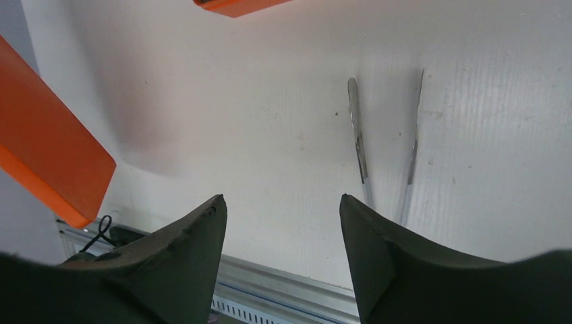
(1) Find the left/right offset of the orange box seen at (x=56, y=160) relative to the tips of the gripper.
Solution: Left: 9.9 inches.
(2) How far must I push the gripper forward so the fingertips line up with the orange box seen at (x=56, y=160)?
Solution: 4.8 inches.
